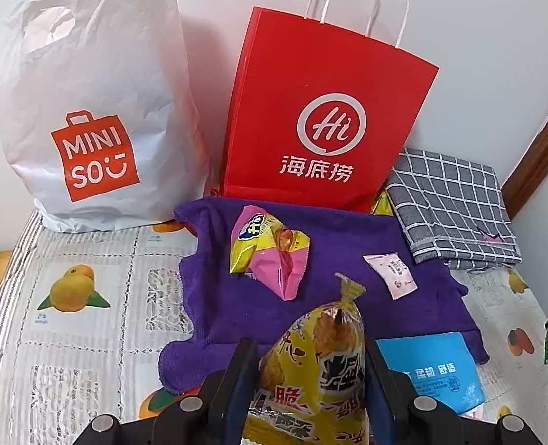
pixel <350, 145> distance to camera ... 0.37 meters
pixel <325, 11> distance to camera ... 0.34 meters
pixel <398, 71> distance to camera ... 0.31 meters
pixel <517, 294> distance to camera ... 0.44 meters
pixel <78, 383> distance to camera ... 0.21 meters
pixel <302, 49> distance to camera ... 0.28 meters
